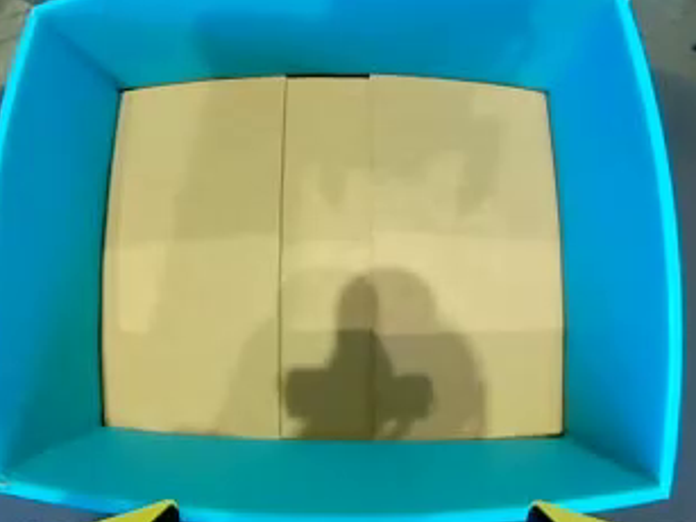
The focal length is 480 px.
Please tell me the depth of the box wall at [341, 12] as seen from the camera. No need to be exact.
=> approx. 11 in
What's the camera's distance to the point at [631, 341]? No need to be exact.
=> approx. 9 in
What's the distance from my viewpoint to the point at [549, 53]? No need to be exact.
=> approx. 12 in
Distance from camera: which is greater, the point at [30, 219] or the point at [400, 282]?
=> the point at [400, 282]
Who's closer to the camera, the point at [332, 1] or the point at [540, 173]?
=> the point at [332, 1]
